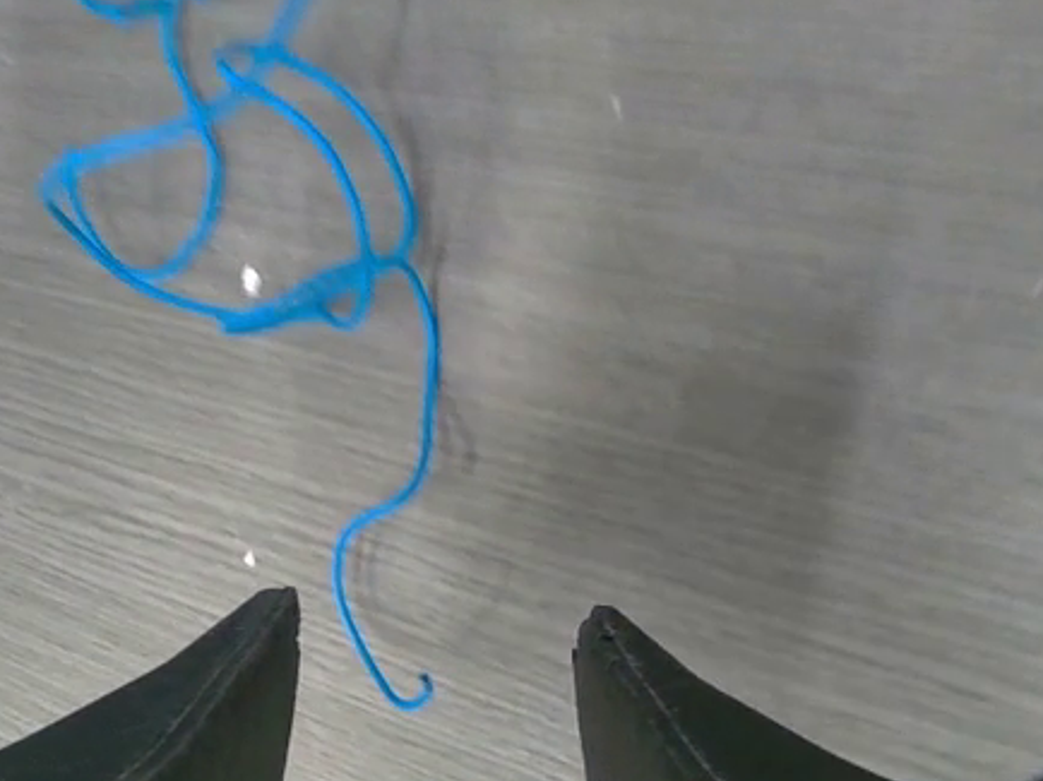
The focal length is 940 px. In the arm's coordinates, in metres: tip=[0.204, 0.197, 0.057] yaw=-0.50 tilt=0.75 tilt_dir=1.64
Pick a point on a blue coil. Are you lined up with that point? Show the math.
Blue coil: pixel (337, 294)
Going straight down, the gripper lands at: (528, 554)
Error right in the image ≈ -0.042 m
Error up in the image ≈ 0.049 m
Image right, in the arm's axes = (cos(yaw), sin(yaw)) = (cos(-0.50), sin(-0.50)) = (0.878, -0.479)
Image up, in the arm's axes = (-sin(yaw), cos(yaw)) = (0.479, 0.878)
Move = error right · image right + error up · image up = -0.042 · (0.878, -0.479) + 0.049 · (0.479, 0.878) = (-0.013, 0.063) m
New position = tip + move = (0.204, 0.197) + (-0.013, 0.063) = (0.191, 0.260) m
Distance to move = √((-0.013)² + 0.063²) = 0.064 m
Lined up (within 0.02 m)? 0.064 ≥ 0.02, so no
